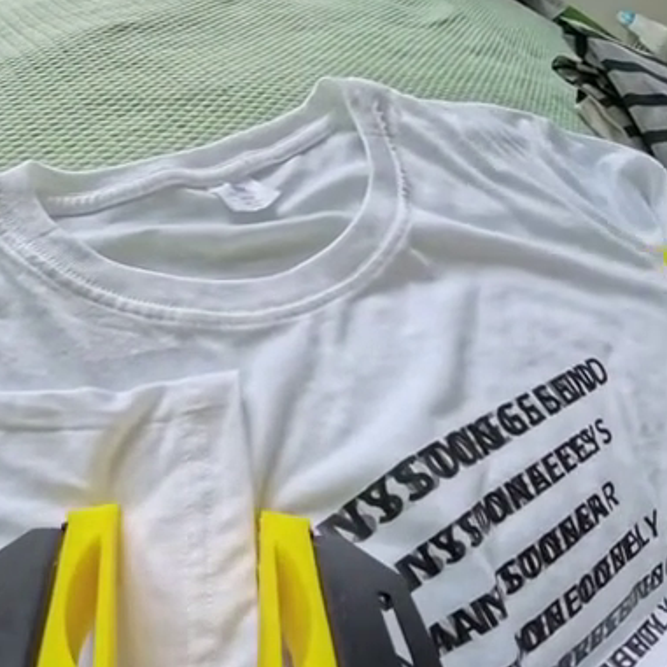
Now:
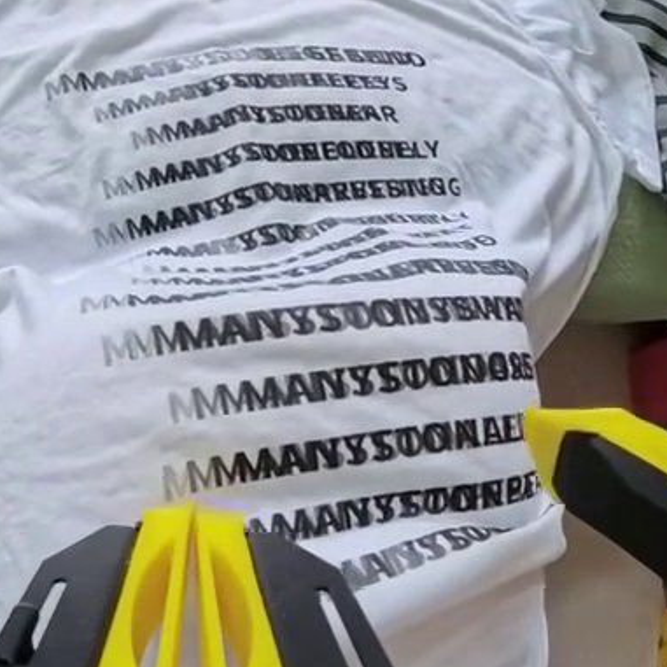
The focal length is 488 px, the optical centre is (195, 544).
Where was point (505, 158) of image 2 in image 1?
out of view
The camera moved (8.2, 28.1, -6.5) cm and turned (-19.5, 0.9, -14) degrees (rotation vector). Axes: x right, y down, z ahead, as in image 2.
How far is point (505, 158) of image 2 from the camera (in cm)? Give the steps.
Same point in image 1: out of view, so can't triangulate
Depth by eye ≈ 27.5 cm
